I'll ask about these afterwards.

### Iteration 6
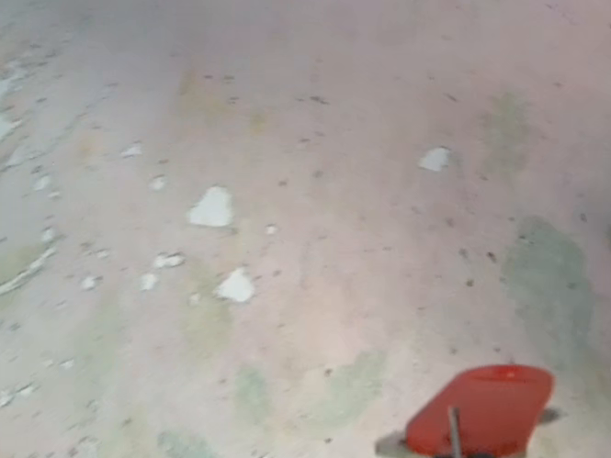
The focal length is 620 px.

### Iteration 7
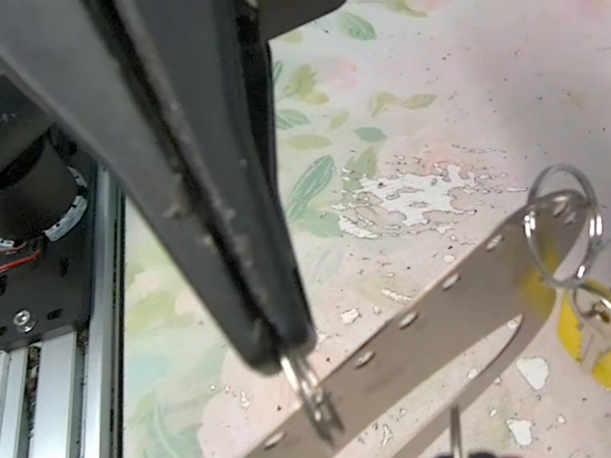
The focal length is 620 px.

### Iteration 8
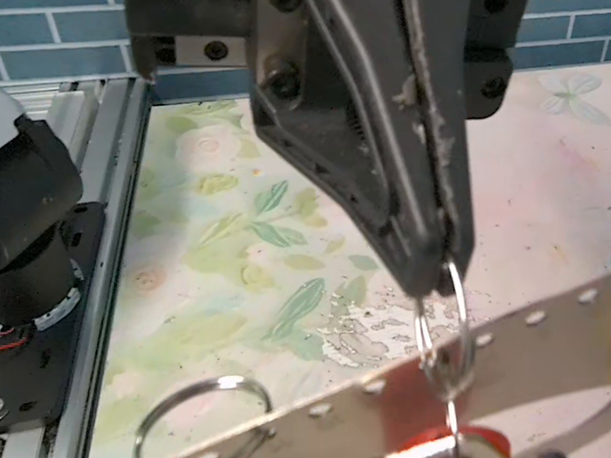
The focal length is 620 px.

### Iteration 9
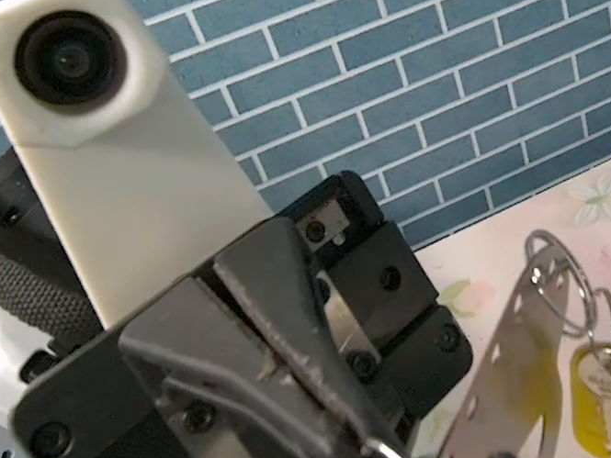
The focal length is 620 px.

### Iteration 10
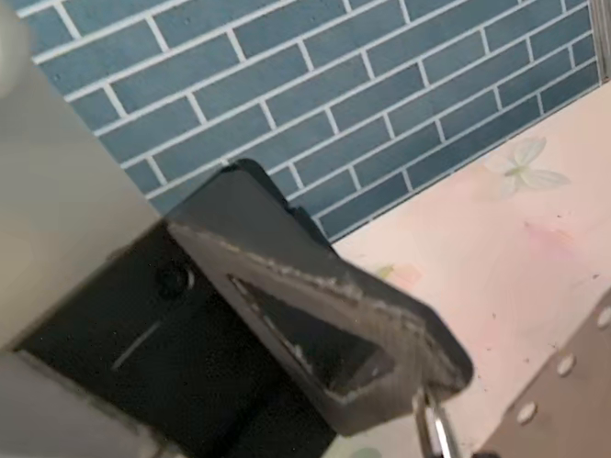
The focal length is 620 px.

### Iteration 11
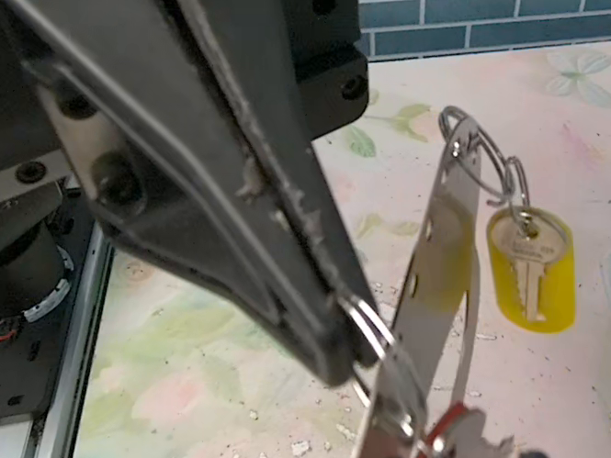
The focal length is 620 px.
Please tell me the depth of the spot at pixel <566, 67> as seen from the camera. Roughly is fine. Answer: 27 inches
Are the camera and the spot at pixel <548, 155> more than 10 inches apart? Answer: Yep
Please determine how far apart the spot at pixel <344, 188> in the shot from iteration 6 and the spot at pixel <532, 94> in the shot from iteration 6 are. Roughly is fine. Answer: 3 inches
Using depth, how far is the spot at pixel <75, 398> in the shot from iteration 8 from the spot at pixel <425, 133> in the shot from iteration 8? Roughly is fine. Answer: 17 inches
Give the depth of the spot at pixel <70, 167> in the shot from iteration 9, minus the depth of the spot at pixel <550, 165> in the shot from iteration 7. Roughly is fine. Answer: -12 inches
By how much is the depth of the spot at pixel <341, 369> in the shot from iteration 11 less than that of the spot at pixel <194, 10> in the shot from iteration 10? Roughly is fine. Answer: 22 inches
